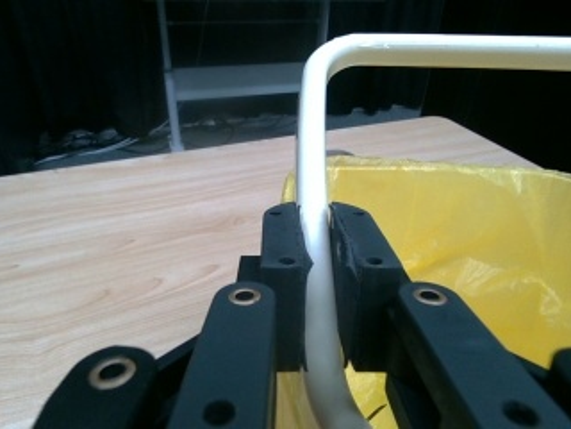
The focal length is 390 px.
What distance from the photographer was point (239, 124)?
217.0cm

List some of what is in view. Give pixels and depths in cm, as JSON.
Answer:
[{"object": "white bar", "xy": [316, 134], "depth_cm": 12.9}, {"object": "yellow bag", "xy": [475, 242], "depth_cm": 21.6}]

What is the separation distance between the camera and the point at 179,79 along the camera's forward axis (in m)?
1.76

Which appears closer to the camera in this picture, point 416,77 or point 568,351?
point 568,351

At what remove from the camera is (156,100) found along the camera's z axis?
6.201 feet

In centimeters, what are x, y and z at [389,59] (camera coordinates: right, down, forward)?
(4.5, -6.7, 16.8)

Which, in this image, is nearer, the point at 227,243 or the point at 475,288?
the point at 475,288

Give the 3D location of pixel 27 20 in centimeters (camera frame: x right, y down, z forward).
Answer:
(-109.2, -82.0, 160.2)

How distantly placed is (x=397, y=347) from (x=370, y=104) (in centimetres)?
246.3

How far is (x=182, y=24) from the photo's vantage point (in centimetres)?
175.0

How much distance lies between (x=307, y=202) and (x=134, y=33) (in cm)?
190.1

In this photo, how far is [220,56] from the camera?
189.7cm

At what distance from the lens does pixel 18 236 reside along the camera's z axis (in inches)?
14.25

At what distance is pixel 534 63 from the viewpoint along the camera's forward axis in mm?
169

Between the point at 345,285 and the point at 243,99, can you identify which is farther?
the point at 243,99

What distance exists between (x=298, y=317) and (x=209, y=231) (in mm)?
314

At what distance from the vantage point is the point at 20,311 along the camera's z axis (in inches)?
11.46

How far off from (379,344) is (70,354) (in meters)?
0.26
